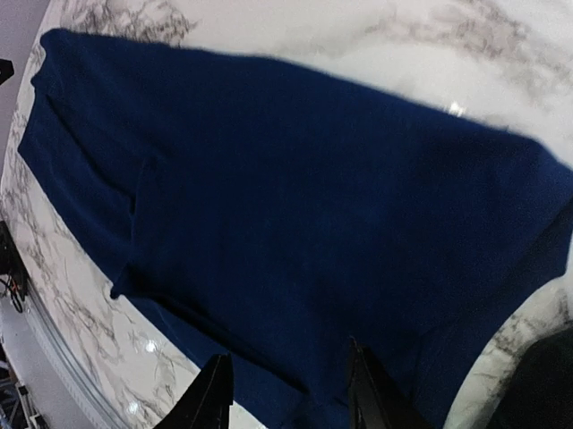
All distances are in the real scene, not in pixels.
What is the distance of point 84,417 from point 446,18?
0.642 metres

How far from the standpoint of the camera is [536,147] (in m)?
0.106

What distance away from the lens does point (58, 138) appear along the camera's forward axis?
12.09 inches

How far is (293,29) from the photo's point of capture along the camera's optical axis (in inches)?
6.72

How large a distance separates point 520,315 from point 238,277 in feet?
0.539

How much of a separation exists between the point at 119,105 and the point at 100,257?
0.467 ft

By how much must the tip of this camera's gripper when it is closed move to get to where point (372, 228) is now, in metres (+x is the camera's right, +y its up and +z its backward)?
(0.045, 0.044, -0.055)

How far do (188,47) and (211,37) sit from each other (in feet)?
0.069

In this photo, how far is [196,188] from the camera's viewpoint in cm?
19.7

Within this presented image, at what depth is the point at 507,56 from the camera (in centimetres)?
11.6

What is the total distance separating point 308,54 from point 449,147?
0.098 metres

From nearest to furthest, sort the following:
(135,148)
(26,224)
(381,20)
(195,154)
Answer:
(381,20), (195,154), (135,148), (26,224)

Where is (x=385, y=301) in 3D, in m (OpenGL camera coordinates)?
(0.055, -0.046, -0.147)

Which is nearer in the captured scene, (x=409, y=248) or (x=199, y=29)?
(x=409, y=248)

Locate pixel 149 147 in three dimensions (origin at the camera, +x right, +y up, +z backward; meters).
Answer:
(-0.098, 0.050, -0.217)

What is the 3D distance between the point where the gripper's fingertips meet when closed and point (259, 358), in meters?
0.097

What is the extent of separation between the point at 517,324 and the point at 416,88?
13.5cm

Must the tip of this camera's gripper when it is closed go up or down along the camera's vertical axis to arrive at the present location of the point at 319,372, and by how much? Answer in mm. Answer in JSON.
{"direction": "down", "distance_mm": 42}

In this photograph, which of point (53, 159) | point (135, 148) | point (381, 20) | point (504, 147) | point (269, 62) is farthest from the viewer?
point (53, 159)

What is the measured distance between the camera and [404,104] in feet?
0.450

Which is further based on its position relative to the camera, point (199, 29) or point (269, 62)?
point (199, 29)

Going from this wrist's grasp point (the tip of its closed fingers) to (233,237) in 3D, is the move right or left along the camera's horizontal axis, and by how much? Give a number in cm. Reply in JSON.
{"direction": "left", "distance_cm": 2.9}

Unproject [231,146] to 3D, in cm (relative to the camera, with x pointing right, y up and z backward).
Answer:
(-2.9, 4.0, -18.3)

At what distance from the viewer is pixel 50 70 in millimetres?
322

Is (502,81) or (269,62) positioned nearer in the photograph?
(502,81)

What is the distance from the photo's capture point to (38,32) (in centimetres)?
40.7

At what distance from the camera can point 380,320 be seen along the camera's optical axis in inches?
5.86
